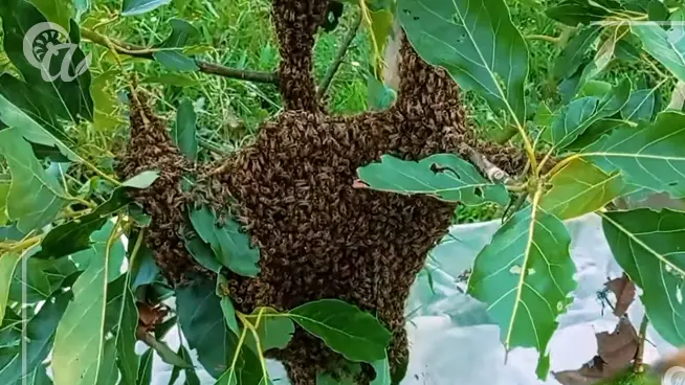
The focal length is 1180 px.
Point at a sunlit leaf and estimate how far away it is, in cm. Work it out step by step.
Position in the image: (525, 278)
Edge pixels: (537, 190), (539, 377)
Span in pixels = sqrt((539 - 537)^2 + (377 - 190)^2) = 187 px
Real span: about 17.0 cm
Depth = focal length * real span / span in pixels = 1180 * 17.0 / 187 = 107.3 cm
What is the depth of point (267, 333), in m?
1.328
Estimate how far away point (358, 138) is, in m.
1.362
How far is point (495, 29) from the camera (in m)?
1.145
